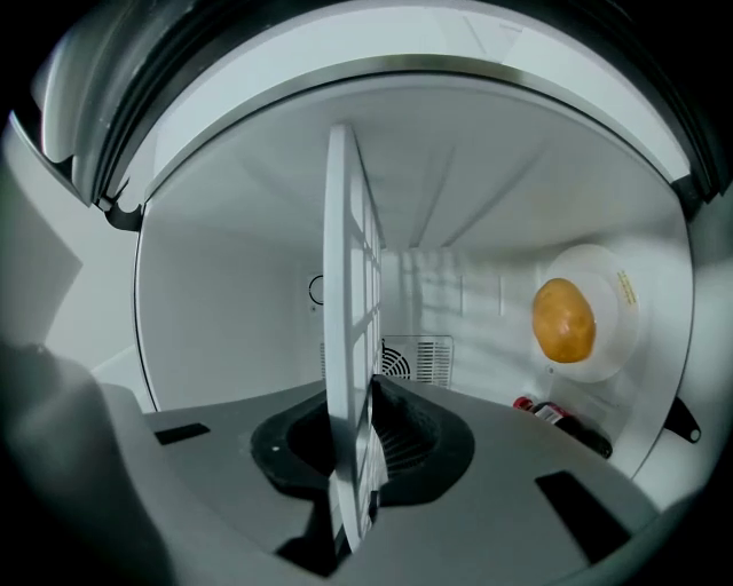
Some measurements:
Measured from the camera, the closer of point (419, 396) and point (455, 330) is point (419, 396).
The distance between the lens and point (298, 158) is 8.2 centimeters.
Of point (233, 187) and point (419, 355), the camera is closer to point (233, 187).
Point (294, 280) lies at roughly 25.3 centimeters from the camera.
